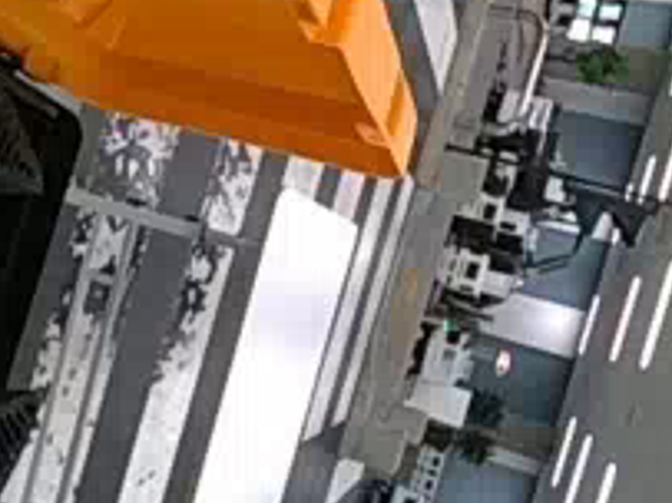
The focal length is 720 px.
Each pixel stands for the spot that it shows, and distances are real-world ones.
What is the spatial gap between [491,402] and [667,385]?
6897 millimetres

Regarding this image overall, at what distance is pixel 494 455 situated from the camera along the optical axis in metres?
13.977

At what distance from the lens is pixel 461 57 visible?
656.2 centimetres

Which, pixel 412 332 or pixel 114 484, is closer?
pixel 114 484

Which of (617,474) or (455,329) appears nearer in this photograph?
(617,474)

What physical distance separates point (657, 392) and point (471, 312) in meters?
3.298

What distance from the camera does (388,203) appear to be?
5711 mm

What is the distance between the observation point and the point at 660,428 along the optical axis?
684.4 cm

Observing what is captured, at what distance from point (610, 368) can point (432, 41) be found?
6609 millimetres

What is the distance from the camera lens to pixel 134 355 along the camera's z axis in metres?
2.387

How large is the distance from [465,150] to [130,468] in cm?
490.0

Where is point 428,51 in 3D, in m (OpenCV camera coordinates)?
(0.695, -1.533, 5.686)

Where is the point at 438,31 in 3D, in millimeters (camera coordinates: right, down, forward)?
(791, -1731, 5851)

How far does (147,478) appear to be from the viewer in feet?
8.953

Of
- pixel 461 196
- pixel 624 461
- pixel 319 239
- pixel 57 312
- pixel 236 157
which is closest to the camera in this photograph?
pixel 319 239

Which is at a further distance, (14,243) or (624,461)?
(624,461)

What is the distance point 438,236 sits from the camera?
26.036 feet

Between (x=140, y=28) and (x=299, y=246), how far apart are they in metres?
0.984

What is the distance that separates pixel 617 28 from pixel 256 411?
1368.9 cm

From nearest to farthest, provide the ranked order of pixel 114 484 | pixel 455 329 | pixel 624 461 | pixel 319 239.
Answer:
pixel 319 239, pixel 114 484, pixel 624 461, pixel 455 329

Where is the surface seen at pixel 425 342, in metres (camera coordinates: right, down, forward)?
(1.130, 1.183, 9.357)

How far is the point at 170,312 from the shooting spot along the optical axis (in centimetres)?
255.9

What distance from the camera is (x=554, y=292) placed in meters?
13.832
